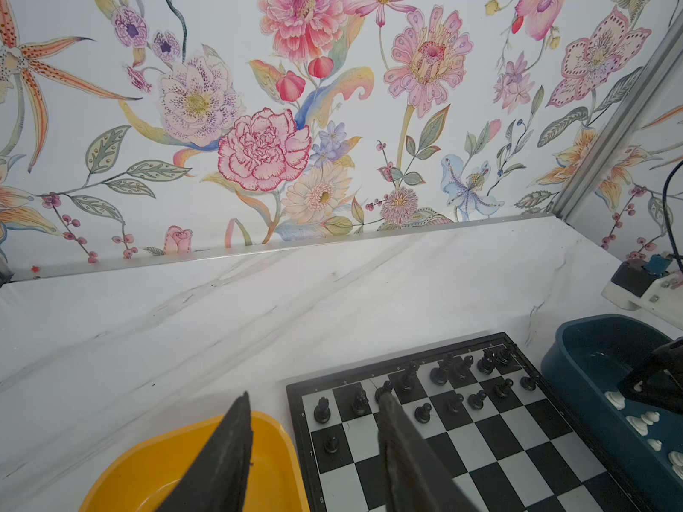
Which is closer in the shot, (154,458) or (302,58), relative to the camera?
(154,458)

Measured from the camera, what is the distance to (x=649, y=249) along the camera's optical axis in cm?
67.2

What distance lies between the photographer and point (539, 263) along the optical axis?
0.606m

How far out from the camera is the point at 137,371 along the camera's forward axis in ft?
1.097

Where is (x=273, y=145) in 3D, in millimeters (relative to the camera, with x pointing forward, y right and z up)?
(471, -117, 174)

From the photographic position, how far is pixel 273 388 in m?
0.347

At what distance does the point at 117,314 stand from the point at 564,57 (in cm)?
85.9

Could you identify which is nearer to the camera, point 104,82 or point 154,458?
point 154,458

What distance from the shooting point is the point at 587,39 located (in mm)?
549

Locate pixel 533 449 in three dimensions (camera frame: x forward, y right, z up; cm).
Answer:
(32.6, 19.9, -19.0)

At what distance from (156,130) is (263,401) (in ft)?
1.255

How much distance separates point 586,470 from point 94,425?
1.681ft

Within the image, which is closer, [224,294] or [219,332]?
[219,332]

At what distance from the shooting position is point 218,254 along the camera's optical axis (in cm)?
52.0

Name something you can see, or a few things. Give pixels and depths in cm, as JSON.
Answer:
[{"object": "yellow tray", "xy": [141, 469], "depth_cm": 23.2}]

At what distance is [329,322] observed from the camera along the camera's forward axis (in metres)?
0.429

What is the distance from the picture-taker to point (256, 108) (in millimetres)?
428

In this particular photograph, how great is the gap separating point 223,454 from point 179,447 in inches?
9.59
